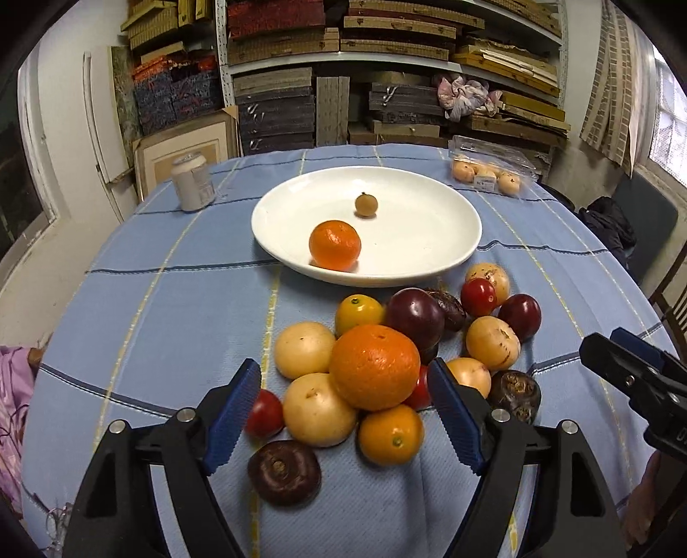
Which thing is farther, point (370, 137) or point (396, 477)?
point (370, 137)

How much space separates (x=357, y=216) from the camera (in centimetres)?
31.8

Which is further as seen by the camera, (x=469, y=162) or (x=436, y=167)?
(x=436, y=167)

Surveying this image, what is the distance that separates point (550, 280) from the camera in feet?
0.80

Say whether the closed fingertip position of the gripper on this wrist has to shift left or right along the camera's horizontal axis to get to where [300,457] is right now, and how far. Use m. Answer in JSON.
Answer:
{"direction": "left", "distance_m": 0.025}

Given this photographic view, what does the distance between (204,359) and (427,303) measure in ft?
0.57

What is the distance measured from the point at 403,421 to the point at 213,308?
0.19 m

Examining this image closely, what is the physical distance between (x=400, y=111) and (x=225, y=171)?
1005 millimetres

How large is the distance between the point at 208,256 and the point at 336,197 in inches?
7.37

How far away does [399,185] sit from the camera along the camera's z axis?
35.7cm

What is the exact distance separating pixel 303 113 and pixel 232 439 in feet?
4.51

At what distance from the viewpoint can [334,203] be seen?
34.0cm

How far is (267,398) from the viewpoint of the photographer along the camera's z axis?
0.14 m

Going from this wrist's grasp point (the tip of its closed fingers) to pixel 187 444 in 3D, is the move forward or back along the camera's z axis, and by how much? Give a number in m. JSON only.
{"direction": "back", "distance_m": 0.074}

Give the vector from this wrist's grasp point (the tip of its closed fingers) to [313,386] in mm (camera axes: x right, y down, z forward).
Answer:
(-17, 17, 9)

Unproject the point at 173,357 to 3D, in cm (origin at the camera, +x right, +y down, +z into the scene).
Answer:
(-14.7, 5.6, 18.6)

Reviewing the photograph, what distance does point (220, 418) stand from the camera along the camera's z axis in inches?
2.79

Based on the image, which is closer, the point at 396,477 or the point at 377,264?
the point at 396,477

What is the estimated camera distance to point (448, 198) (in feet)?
1.03

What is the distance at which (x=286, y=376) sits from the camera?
0.558 ft

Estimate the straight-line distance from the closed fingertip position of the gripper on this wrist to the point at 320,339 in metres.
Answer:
0.04

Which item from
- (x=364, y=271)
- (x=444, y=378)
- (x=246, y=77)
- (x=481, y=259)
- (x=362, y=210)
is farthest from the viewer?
(x=246, y=77)

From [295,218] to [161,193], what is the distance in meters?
0.37

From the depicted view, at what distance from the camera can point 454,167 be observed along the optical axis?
423mm

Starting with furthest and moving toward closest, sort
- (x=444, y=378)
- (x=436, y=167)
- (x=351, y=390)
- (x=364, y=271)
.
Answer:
(x=436, y=167) → (x=364, y=271) → (x=351, y=390) → (x=444, y=378)

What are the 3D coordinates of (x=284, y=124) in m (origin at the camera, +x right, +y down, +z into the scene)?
(-0.302, -0.839, 1.108)

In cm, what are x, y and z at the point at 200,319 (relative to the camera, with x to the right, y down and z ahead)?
(-13.3, 2.5, 21.5)
